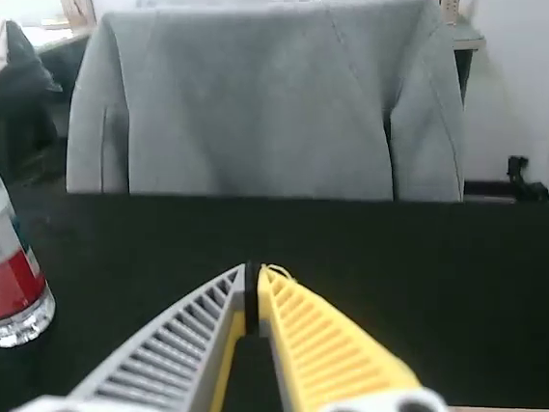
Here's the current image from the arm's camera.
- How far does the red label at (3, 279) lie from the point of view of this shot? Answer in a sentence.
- The estimated depth of the red label at (3, 279) from the camera is 36.6 cm.
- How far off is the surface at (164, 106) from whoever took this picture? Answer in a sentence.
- The estimated depth of the surface at (164, 106) from the camera is 63.9 cm.
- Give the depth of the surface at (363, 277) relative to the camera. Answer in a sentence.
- The image puts the surface at (363, 277) at a depth of 44.1 cm.
